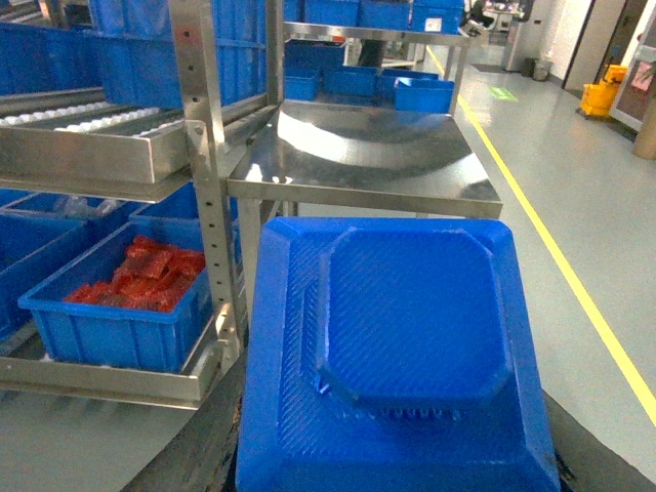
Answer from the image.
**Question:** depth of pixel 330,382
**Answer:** 6.0 centimeters

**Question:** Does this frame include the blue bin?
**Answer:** Yes

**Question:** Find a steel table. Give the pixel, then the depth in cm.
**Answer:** 379,154, 99.4 centimeters

